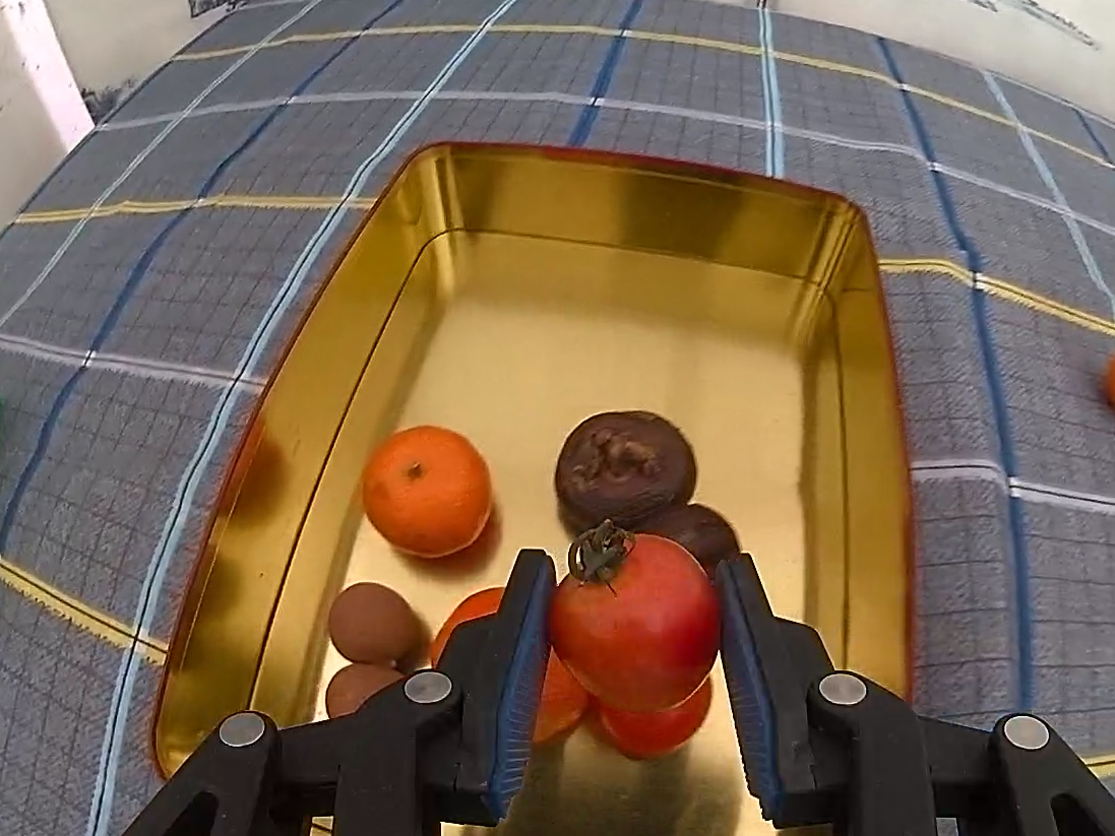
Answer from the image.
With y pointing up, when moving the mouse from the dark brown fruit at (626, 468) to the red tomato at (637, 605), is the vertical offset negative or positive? Negative.
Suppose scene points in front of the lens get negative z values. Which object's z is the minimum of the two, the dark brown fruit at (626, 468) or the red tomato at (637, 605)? The dark brown fruit.
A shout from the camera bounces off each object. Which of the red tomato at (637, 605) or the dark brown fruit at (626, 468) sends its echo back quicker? The red tomato.
